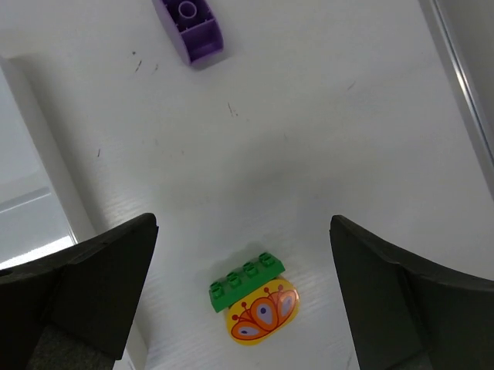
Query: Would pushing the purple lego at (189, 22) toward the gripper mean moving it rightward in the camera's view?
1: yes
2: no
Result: 1
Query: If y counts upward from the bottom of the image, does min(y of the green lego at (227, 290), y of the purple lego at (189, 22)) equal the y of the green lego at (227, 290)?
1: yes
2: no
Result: 1
